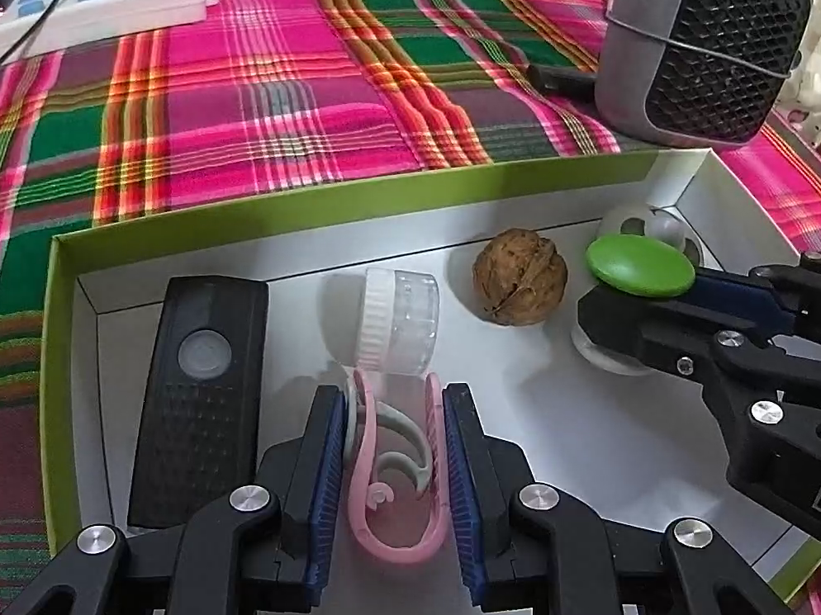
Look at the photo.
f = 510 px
If the image were flipped so that up becomes down, which side of the grey heater would the walnut be on, left or right? Answer: left
Measuring distance in pixels from the image's bottom edge, which of the walnut or the grey heater is closer? Answer: the walnut
Listing them right to left as the camera sees them, which should I name first, the walnut or the grey heater? Answer: the grey heater
